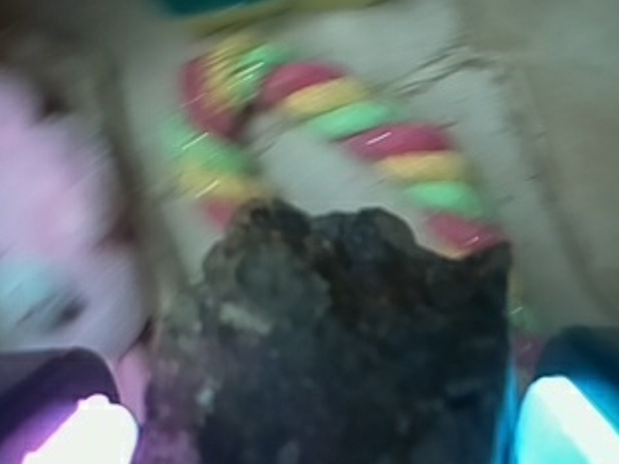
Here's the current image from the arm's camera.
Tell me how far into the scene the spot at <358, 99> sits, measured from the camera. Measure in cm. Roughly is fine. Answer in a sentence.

Seen from the camera, the spot at <358, 99> lies at a depth of 17 cm.

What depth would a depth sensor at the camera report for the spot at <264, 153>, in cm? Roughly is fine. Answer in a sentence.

Along the camera's viewing axis, the spot at <264, 153> is 18 cm out.

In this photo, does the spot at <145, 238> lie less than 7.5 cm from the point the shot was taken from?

No.

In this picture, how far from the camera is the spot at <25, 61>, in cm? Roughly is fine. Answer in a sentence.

Seen from the camera, the spot at <25, 61> lies at a depth of 17 cm.

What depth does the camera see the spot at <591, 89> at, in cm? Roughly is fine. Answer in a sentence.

From the viewpoint of this photo, the spot at <591, 89> is 17 cm away.

